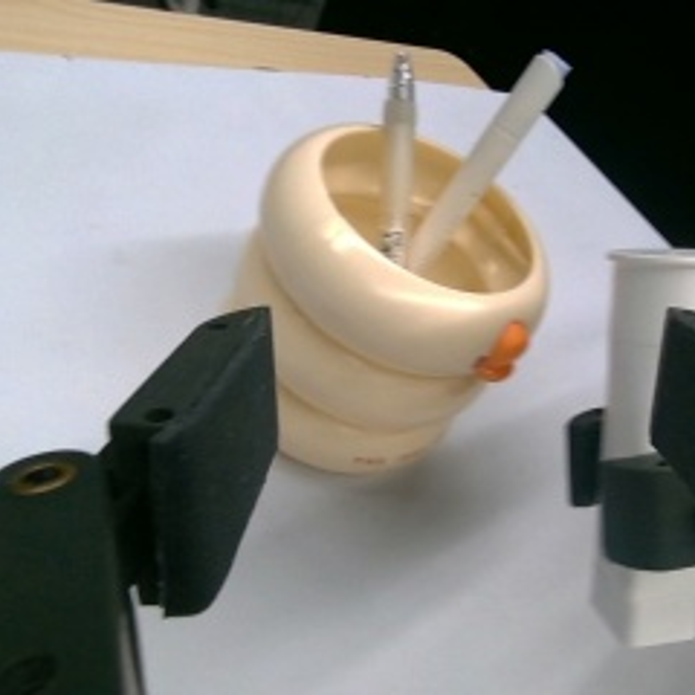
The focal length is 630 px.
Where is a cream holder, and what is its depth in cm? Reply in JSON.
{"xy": [392, 340], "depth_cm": 17.7}
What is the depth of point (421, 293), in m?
0.176
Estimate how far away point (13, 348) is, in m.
0.216
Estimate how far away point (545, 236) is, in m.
0.437
